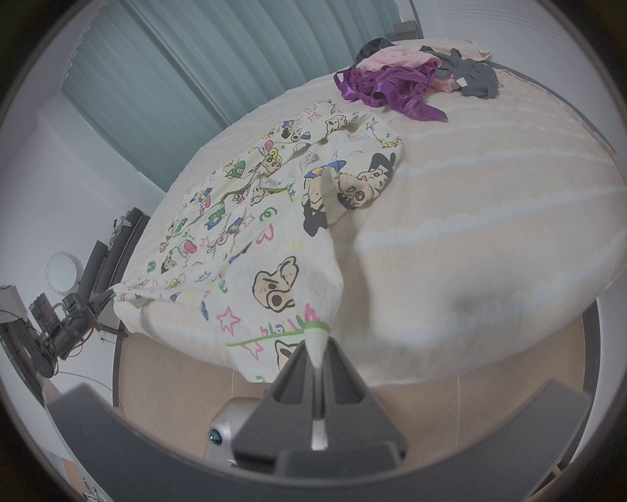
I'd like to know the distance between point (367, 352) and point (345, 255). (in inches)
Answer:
Approximately 3.1 in.
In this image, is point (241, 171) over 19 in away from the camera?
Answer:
No.
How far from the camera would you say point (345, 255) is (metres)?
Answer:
Approximately 0.145 m.
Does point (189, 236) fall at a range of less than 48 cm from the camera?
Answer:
Yes.
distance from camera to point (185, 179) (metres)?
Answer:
Approximately 0.720 m.
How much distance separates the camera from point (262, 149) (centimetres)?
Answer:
Approximately 32.1 cm.
